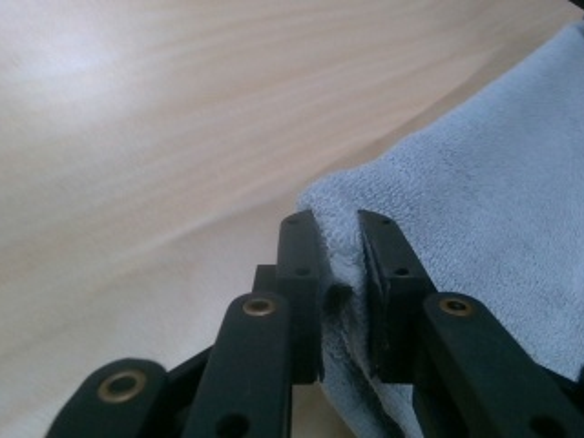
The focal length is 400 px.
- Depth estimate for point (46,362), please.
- about 4.7 in
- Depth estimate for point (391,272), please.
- about 3.1 in
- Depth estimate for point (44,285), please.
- about 5.2 in
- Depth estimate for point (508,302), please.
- about 6.6 in
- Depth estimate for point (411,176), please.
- about 6.7 in
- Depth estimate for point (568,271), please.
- about 7.4 in
